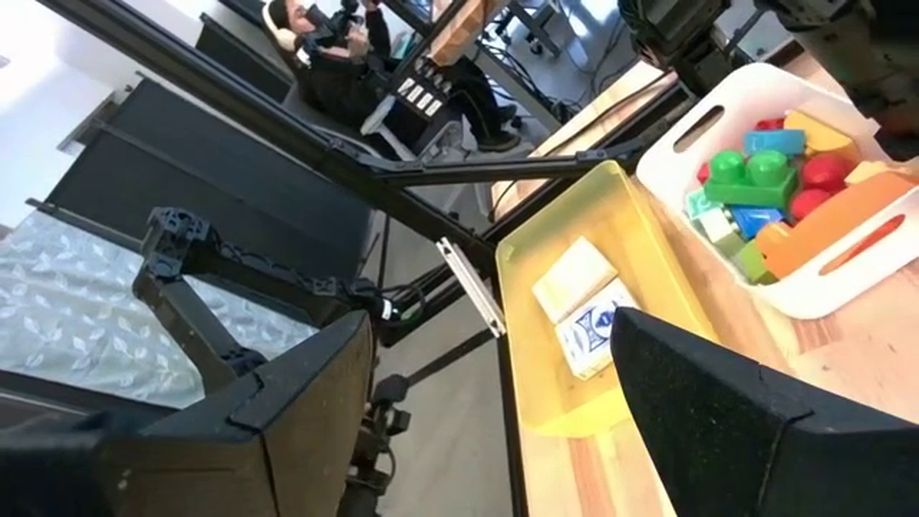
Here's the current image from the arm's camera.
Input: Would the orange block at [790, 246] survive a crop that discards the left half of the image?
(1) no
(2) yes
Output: 2
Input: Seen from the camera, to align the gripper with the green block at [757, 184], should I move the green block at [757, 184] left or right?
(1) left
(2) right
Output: 1
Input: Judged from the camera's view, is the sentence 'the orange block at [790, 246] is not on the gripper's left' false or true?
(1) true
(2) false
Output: 1
